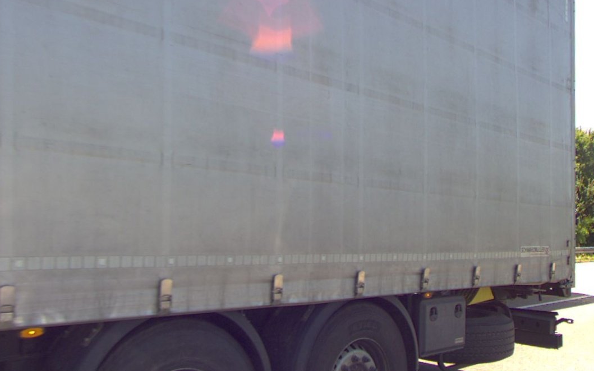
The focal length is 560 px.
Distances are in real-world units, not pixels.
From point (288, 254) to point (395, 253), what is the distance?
33.7 inches

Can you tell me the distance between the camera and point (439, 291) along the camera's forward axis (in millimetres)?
4367

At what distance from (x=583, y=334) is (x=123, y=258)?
789cm

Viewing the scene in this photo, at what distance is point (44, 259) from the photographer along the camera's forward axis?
2.04m

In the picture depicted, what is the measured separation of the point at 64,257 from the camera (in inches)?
82.2

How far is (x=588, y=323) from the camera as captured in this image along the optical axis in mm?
9270

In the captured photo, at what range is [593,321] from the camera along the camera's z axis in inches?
372

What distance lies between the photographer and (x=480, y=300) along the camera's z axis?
5231mm

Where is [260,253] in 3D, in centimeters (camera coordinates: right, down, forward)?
(-18, 33, 272)

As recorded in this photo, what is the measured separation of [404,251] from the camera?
11.5ft

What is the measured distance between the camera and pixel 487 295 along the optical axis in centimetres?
515

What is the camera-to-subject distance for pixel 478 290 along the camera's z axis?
5341mm

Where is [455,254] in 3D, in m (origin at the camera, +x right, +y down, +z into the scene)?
(1.12, 0.48, 3.97)

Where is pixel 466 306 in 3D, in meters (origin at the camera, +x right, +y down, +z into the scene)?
(1.74, 1.21, 5.69)
